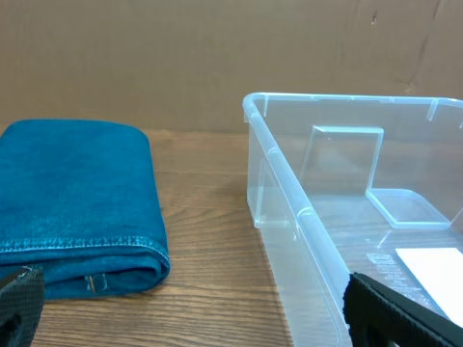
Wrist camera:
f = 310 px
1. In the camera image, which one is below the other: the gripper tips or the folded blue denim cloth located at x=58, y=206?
The gripper tips.
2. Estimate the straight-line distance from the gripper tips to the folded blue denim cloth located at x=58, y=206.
0.244 metres.
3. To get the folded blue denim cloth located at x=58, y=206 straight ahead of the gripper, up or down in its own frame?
Down.
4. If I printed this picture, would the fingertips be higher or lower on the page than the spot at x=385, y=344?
Higher.
